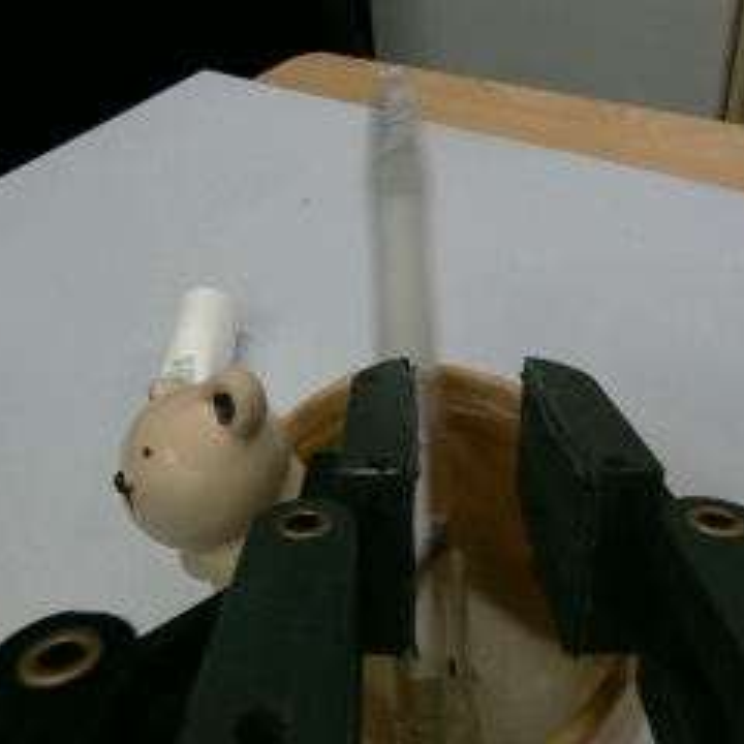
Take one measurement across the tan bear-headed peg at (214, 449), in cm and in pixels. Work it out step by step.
Real span ~ 2.8 cm
Edge pixels: (151, 534), (262, 388)
Span in the image = sqrt((262 - 151)**2 + (534 - 388)**2) = 183 px
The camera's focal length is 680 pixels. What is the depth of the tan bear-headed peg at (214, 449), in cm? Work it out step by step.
Depth = focal length * real span / span in the image = 680 * 2.8 / 183 = 10.4 cm
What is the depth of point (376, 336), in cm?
26.0
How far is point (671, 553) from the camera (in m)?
0.068
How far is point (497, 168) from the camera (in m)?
0.336
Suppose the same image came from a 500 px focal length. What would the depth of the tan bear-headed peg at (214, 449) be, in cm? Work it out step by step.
Depth = focal length * real span / span in the image = 500 * 2.8 / 183 = 7.7 cm
